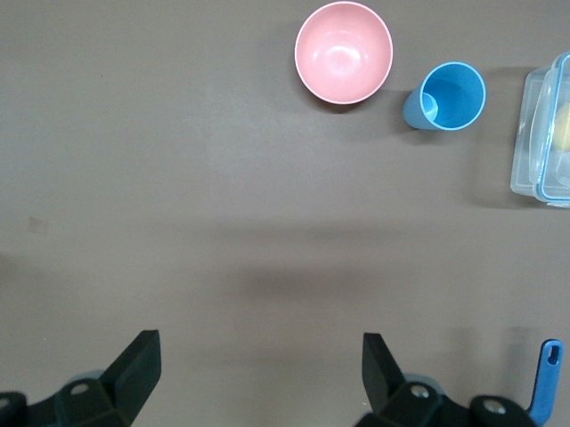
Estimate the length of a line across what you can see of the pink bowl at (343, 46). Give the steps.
Real size: about 13.3 cm
Edges: (295, 52), (392, 52)
Size in the image = 392 - 295 = 97 px
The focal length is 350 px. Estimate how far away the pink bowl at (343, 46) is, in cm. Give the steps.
Depth = focal length * real size / size in the image = 350 * 13.3 / 97 = 48.0 cm
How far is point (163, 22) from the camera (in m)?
0.513
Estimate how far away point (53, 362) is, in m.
0.581
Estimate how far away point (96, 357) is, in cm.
58.0
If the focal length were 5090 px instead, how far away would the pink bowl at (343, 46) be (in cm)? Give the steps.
Depth = focal length * real size / size in the image = 5090 * 13.3 / 97 = 697.9 cm
